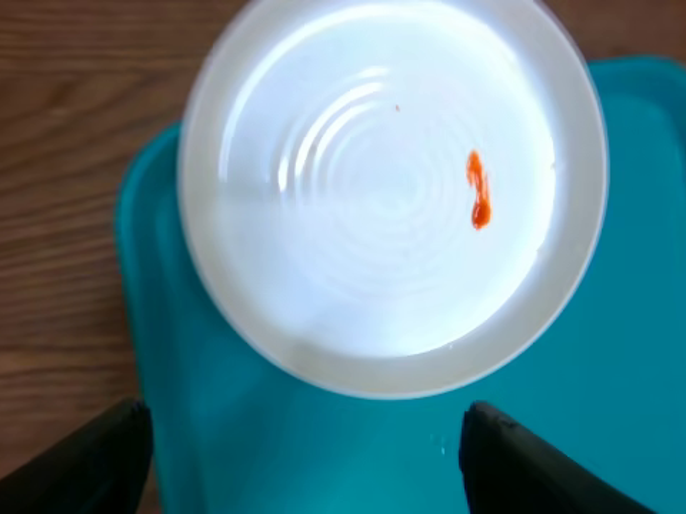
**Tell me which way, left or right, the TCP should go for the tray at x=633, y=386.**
To line up with the tray, the gripper must shift right.

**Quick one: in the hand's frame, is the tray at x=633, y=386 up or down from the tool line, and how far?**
The up/down offset of the tray at x=633, y=386 from the tool axis, in the gripper's frame, is 0.094 meters down.

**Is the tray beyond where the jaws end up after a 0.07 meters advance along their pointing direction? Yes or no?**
yes

